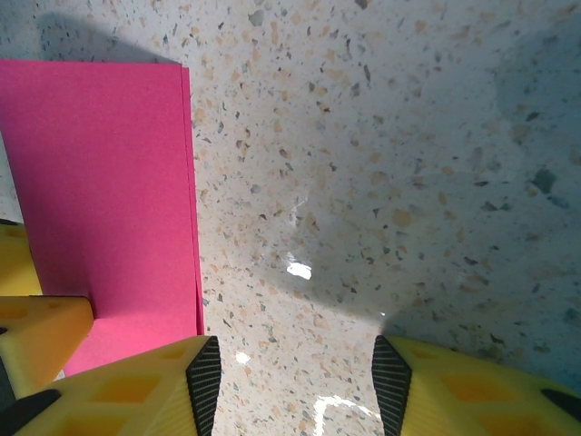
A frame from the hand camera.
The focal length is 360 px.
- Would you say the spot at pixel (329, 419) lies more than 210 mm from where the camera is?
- No.
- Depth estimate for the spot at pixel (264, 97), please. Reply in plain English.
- 91 mm.
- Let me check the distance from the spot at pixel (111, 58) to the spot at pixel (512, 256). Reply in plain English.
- The distance is about 135 mm.
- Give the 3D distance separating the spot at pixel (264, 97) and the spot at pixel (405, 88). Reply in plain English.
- Looks like 36 mm.
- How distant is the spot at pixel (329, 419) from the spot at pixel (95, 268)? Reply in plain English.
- Looks like 110 mm.
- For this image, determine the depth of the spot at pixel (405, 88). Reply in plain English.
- About 71 mm.
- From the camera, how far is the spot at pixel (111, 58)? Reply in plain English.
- About 123 mm from the camera.
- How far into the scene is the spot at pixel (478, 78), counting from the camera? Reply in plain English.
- About 63 mm from the camera.
